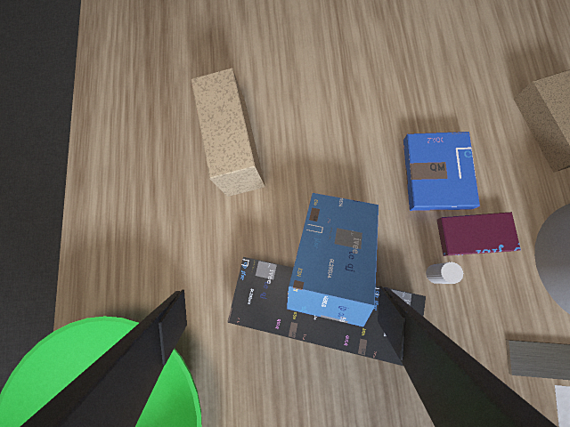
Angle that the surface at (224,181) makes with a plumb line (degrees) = 0
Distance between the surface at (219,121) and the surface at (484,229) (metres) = 0.224
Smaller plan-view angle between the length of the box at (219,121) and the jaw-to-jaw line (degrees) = 78
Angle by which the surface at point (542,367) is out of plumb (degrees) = 90
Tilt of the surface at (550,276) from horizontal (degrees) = 90
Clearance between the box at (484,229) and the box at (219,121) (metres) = 0.148
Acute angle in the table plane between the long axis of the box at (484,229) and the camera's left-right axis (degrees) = 4
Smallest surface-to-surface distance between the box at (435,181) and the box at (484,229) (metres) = 0.006
